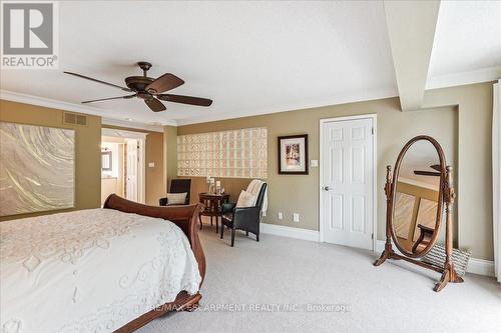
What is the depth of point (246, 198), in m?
4.293
